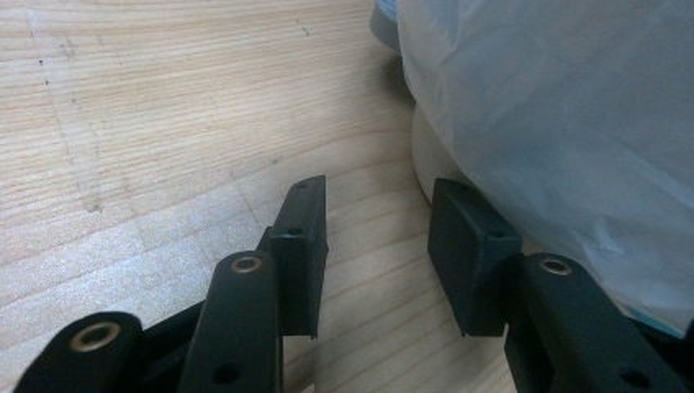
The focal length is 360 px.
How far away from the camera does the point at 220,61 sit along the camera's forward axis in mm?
140

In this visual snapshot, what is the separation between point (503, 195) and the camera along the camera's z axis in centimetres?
8.1

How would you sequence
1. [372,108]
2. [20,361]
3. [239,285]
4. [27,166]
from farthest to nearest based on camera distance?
[372,108] > [27,166] > [20,361] > [239,285]

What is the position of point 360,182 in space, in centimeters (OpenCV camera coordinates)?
(0.5, -0.5, 12.6)

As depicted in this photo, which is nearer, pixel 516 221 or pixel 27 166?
pixel 516 221

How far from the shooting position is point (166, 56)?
0.14 m

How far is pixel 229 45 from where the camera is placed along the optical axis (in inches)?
5.72

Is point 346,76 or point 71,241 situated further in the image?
point 346,76

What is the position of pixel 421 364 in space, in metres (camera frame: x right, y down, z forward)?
(0.021, 0.048, 0.101)

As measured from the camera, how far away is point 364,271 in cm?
11.0

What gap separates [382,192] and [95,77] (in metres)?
0.11

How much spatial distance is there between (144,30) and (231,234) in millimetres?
96

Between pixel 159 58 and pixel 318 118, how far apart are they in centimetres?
6.5

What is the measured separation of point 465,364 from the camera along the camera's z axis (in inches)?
4.06

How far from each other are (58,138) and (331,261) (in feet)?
0.31

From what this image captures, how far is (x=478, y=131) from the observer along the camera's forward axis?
0.08m

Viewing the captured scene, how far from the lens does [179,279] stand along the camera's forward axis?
3.89 inches

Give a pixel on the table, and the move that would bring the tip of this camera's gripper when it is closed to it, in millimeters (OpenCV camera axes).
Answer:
[162,121], offset (-73, -33, 8)
